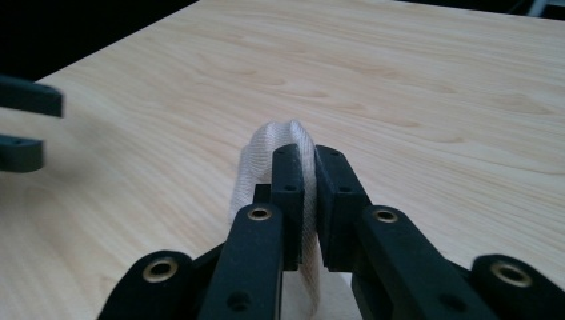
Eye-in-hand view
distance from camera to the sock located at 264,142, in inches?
4.9 in.
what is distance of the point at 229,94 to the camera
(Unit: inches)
11.5 in.
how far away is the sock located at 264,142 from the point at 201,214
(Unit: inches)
3.9 in.
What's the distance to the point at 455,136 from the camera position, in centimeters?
21.8 cm.
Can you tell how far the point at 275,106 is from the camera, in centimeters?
27.0 cm.
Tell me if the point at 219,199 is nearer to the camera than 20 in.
Yes.
